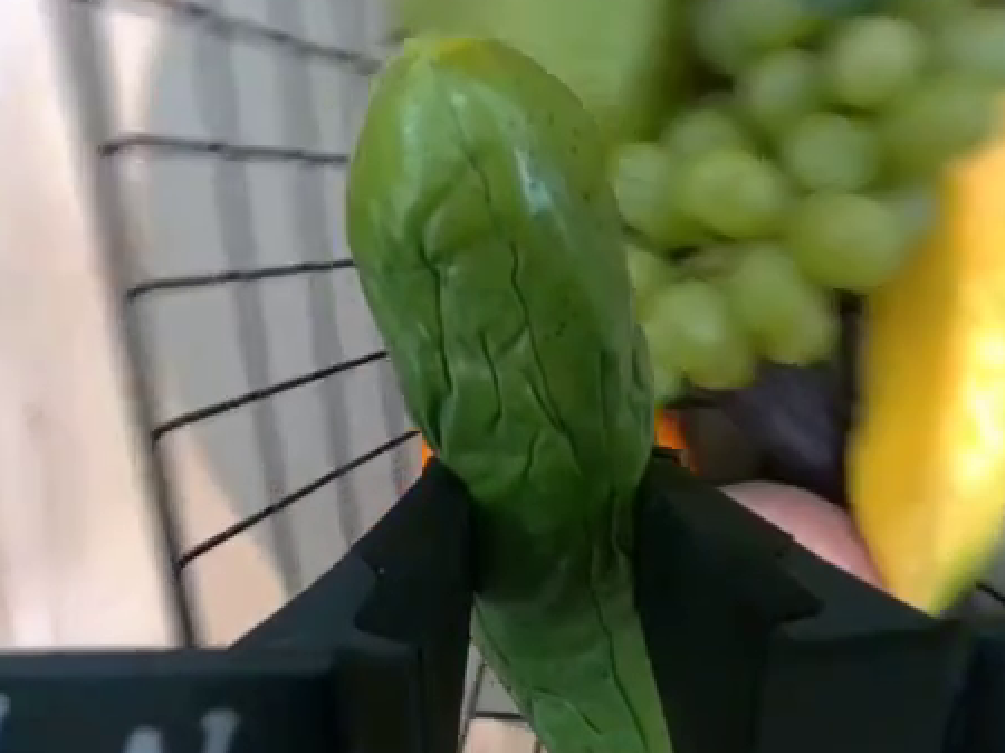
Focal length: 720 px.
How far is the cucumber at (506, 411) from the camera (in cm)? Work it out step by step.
Real size ≈ 2.9 cm
Edge pixels: (422, 429), (651, 381)
Size in pixels = √((651 - 422)² + (429 - 381)²) = 234 px
Distance from the camera = focal length · real size / size in pixels = 720 · 2.9 / 234 = 8.9 cm
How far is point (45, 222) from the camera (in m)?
0.29
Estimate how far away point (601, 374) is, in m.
0.08
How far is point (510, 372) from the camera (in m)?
0.08
